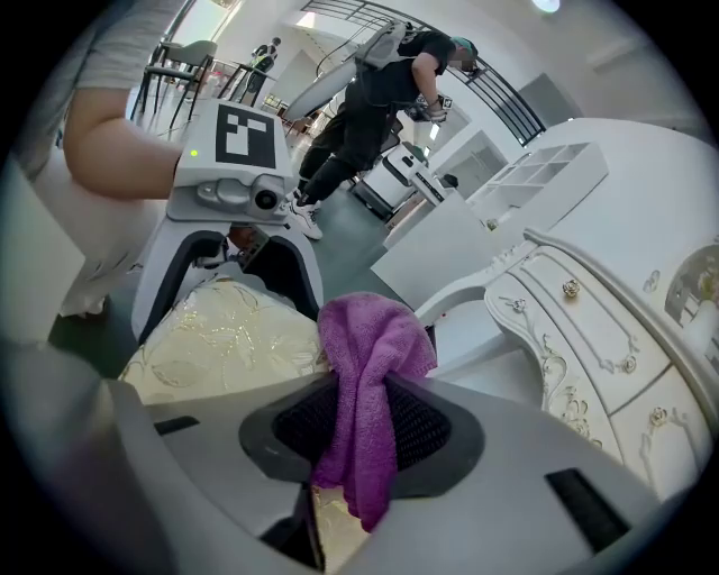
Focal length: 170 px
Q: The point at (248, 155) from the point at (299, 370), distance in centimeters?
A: 15.5
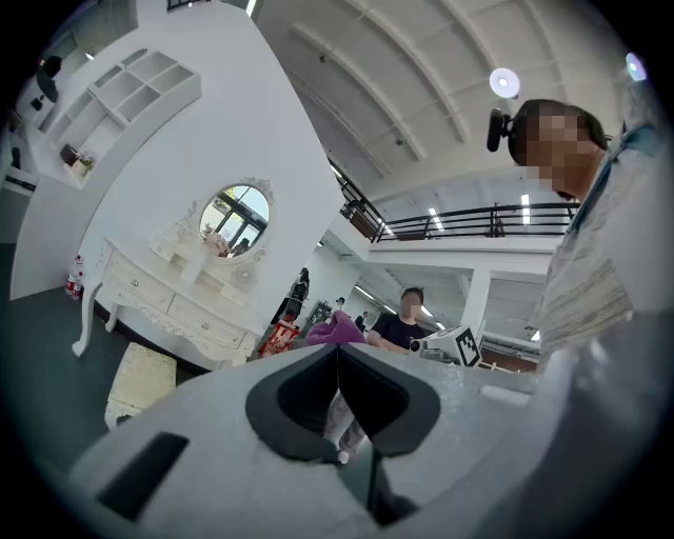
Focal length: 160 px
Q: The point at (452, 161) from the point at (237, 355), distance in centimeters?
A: 535.7
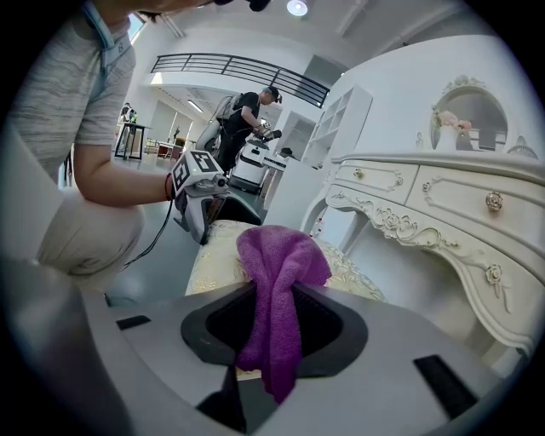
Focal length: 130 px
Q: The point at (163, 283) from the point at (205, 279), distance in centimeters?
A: 65.2
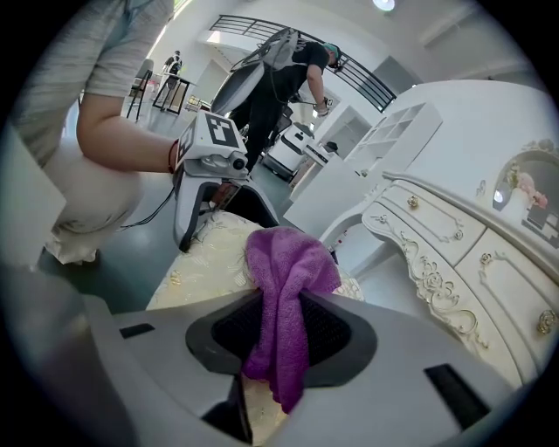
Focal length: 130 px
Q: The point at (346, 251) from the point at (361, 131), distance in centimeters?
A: 370.8
